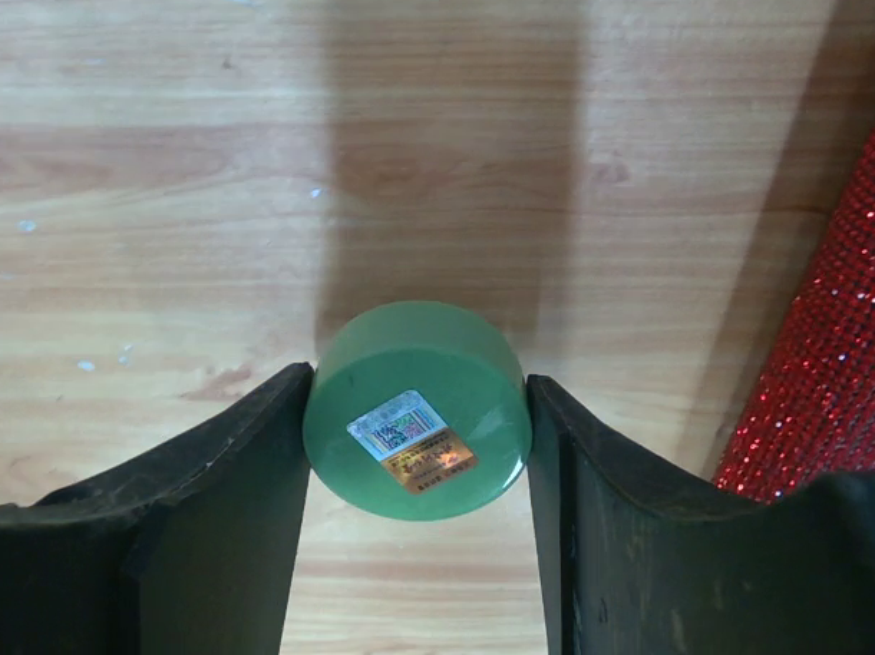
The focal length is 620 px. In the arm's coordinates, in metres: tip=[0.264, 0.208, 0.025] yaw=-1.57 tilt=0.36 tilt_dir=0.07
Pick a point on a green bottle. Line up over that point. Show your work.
Green bottle: at (418, 419)
Going straight down, the gripper lands at: (419, 381)
Gap right in the image ≈ 0.001 m
Gap up in the image ≈ 0.006 m (as if seen from straight overhead; perspective puts the point's pixel below the landing spot)
Image right, in the arm's axes = (cos(yaw), sin(yaw)) = (cos(-1.57), sin(-1.57)) = (0.001, -1.000)
Image up, in the arm's axes = (-sin(yaw), cos(yaw)) = (1.000, 0.001)
Move = gap right × image right + gap up × image up = 0.001 × (0.001, -1.000) + 0.006 × (1.000, 0.001) = (0.006, -0.001) m
New position = tip + move = (0.264, 0.208) + (0.006, -0.001) = (0.270, 0.207) m
Distance to move = √(0.006² + (-0.001)²) = 0.006 m
Already lined up (within 0.02 m)? 0.006 < 0.02, so yes
